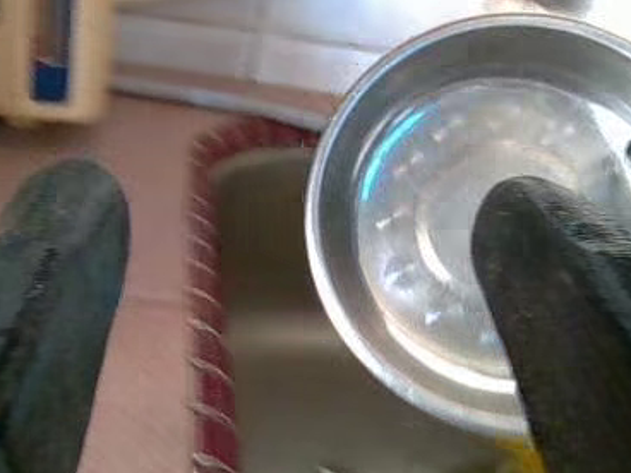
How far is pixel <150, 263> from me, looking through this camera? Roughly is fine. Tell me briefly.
Seen from the camera, pixel <150, 263> lies at a depth of 275 mm.
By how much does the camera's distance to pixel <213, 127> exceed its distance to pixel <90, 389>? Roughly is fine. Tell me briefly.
Relative to the camera, pixel <213, 127> is deeper than pixel <90, 389> by 326 mm.
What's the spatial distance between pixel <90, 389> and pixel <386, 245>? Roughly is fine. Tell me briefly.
The 3D distance between pixel <90, 389> and pixel <386, 245> comes to 168 mm.
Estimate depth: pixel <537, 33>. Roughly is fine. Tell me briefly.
Pixel <537, 33> is at a depth of 231 mm.
